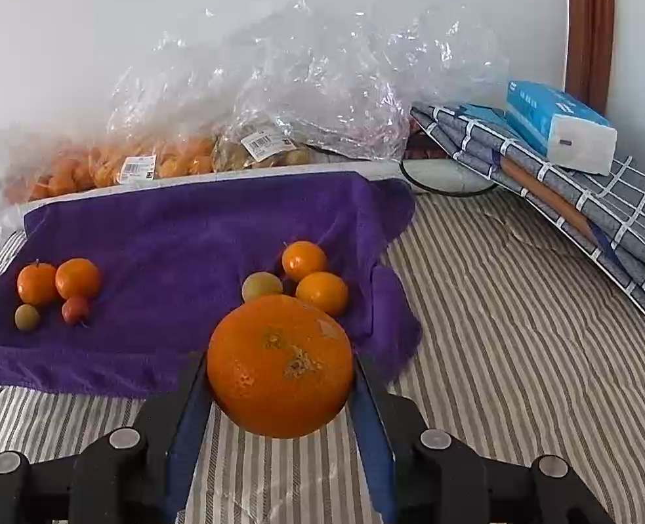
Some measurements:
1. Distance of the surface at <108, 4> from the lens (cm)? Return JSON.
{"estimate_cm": 39.1}
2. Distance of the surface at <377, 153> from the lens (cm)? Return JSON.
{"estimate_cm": 37.1}
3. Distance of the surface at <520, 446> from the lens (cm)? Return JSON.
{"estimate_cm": 19.8}
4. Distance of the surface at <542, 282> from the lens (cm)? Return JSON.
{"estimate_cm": 29.4}
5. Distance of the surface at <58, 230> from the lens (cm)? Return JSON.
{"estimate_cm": 35.2}
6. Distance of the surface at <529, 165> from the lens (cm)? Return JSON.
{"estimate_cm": 30.9}
